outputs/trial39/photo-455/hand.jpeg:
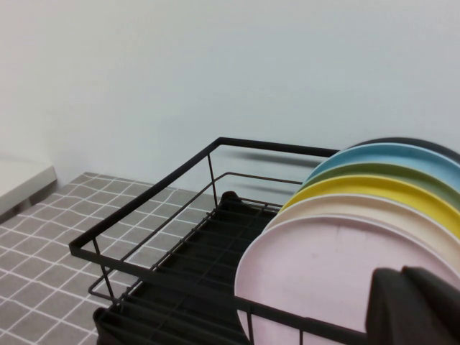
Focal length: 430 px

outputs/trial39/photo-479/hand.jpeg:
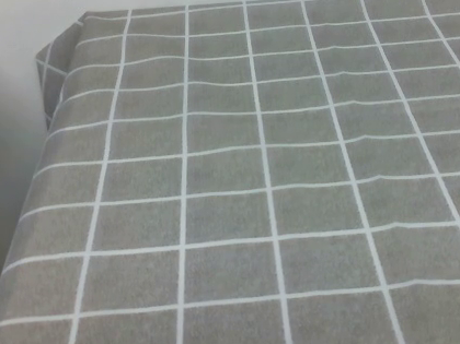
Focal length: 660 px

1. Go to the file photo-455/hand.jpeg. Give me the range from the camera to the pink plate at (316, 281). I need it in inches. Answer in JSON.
{"value_in": 13.7}
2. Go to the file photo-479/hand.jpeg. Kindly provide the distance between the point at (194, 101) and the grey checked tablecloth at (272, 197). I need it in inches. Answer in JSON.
{"value_in": 4.5}
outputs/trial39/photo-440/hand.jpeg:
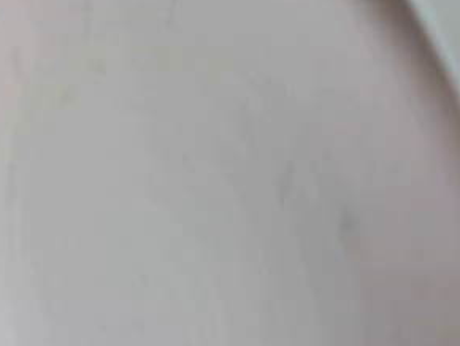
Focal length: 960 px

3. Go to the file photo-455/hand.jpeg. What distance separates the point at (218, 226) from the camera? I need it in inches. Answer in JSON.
{"value_in": 24.4}
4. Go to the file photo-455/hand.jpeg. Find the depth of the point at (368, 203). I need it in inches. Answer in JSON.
{"value_in": 12.6}
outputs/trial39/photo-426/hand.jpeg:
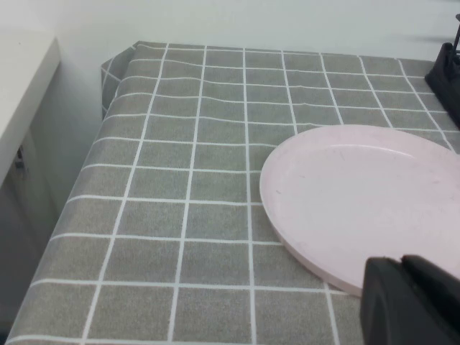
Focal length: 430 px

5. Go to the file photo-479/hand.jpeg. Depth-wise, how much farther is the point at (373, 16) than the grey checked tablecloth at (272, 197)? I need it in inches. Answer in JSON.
{"value_in": 6.0}
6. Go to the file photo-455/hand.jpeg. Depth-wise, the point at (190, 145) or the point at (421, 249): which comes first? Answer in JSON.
{"value": "point at (421, 249)"}
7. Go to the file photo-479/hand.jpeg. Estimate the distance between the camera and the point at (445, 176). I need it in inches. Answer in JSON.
{"value_in": 14.7}
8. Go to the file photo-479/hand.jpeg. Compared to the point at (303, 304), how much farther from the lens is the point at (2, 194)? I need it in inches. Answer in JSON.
{"value_in": 15.2}
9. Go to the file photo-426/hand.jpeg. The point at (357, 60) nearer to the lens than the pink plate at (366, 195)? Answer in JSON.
{"value": false}
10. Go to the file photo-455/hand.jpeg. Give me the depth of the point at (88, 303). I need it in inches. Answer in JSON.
{"value_in": 21.0}
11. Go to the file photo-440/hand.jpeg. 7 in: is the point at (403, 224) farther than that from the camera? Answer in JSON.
{"value": false}
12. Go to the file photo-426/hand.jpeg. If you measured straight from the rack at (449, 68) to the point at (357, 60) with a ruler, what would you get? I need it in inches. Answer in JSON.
{"value_in": 4.2}
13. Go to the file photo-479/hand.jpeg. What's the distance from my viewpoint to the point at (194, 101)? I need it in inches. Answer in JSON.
{"value_in": 17.8}
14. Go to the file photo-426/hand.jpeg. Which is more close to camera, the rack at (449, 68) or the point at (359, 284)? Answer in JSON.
{"value": "point at (359, 284)"}
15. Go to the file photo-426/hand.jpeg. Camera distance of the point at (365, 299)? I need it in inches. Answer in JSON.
{"value_in": 4.4}
